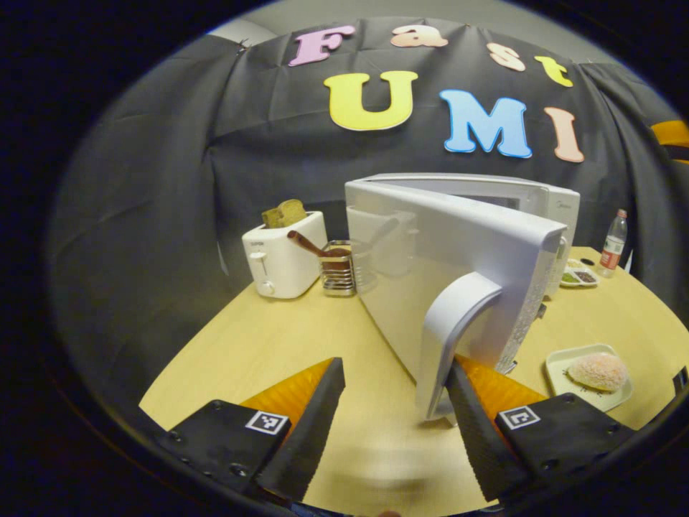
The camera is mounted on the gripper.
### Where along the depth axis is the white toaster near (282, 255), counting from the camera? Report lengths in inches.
about 18.3 inches

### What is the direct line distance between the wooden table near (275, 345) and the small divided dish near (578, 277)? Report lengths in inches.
about 30.4 inches

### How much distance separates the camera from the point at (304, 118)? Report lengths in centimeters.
about 70.3 centimeters

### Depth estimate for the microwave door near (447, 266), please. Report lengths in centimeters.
about 13.9 centimeters

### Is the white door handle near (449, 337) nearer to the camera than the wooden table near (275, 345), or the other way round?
the white door handle

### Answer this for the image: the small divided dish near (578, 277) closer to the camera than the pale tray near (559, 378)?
no

